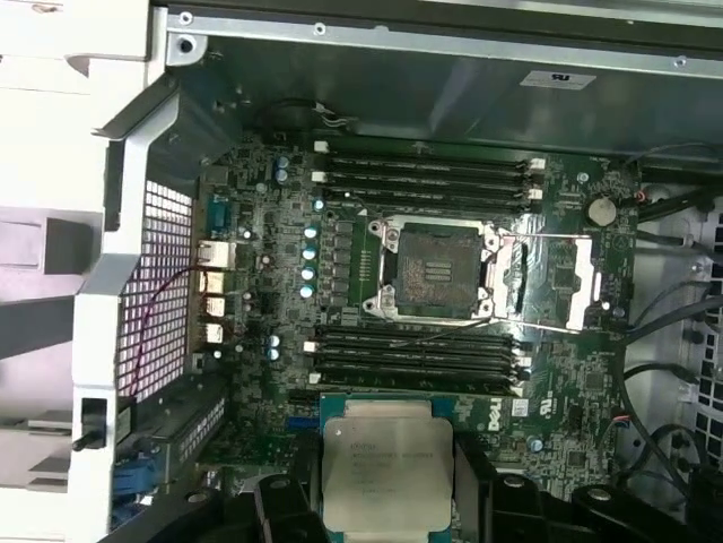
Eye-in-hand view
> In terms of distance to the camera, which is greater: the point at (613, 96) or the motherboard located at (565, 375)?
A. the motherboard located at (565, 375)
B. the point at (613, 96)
A
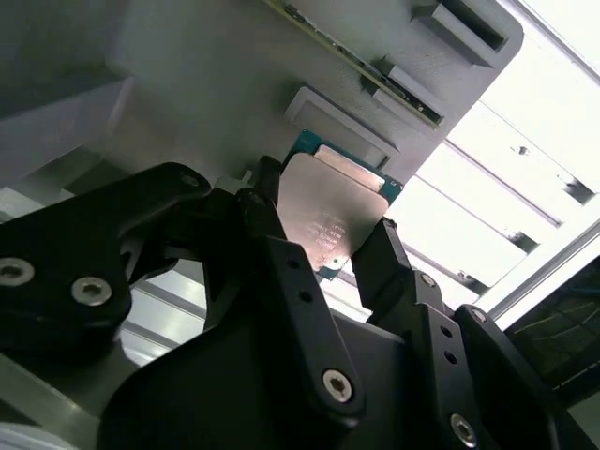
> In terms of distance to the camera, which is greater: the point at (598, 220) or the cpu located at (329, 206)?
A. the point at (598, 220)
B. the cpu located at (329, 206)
A
